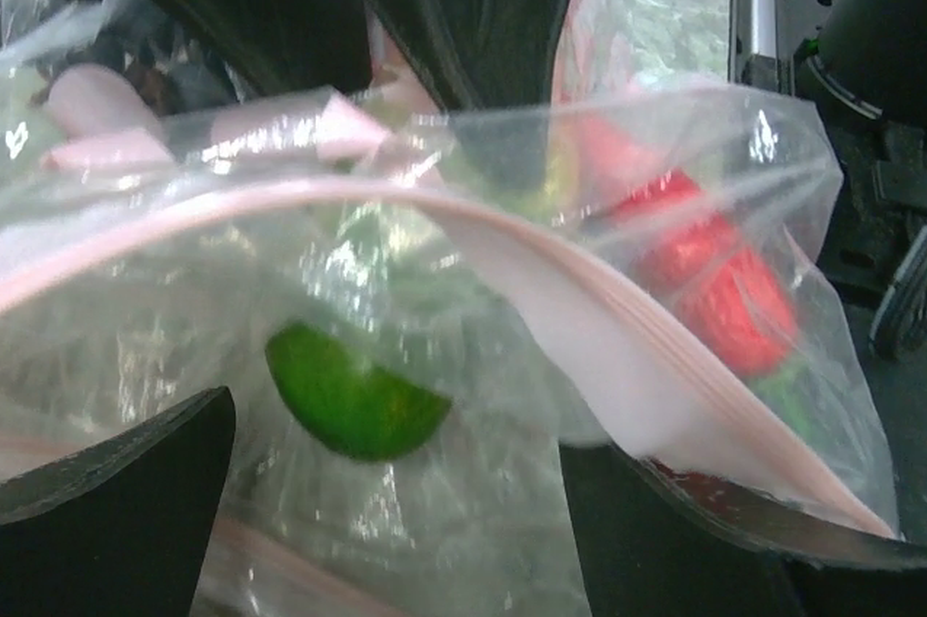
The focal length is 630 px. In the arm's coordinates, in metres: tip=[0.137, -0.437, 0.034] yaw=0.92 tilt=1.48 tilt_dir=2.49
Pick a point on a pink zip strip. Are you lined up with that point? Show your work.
Pink zip strip: at (533, 271)
Where the gripper would land if lowered straight down: (394, 406)
Error right in the picture ≈ 0.021 m
Error up in the picture ≈ -0.006 m, ignoring height (the point only appears above the landing spot because of the viewpoint)
Picture right, in the arm's axes = (cos(yaw), sin(yaw)) = (cos(0.92), sin(0.92)) = (0.606, 0.796)
Picture up, in the arm's axes = (-sin(yaw), cos(yaw)) = (-0.796, 0.606)
Move = error right * picture right + error up * picture up = 0.021 * (0.606, 0.796) + (-0.006) * (-0.796, 0.606) = (0.018, 0.013) m
New position = tip + move = (0.137, -0.437) + (0.018, 0.013) = (0.155, -0.424) m
Length of the move = sqrt(0.018^2 + 0.013^2) = 0.022 m
Lined up (within 0.02 m)? 0.022 >= 0.02, so no
